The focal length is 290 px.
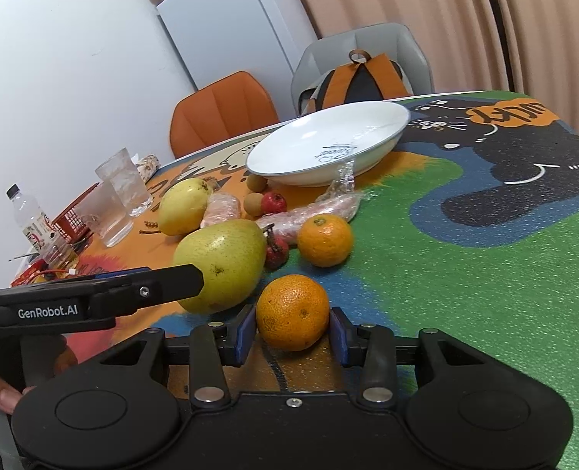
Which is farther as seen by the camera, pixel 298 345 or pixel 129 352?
pixel 298 345

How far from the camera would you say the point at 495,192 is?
19.4 cm

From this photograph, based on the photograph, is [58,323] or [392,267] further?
[392,267]

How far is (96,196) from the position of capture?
1.307 ft

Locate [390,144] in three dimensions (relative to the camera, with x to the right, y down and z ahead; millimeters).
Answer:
(98, -88, 257)

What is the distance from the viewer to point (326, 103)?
749mm

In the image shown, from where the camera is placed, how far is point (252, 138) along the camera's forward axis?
0.59 meters

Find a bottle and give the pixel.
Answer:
[29, 216]

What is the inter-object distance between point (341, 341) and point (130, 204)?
0.52 m

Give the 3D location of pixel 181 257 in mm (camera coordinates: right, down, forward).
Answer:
(-77, 16, 195)

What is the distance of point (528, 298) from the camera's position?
4.72 inches

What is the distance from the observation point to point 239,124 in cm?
114.8

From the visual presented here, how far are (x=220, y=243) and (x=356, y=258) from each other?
0.10 m

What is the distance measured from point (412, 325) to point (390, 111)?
0.28 meters

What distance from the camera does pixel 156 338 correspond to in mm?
82

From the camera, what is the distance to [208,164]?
0.57 meters

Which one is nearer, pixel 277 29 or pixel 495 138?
pixel 495 138

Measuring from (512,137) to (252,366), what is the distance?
0.35m
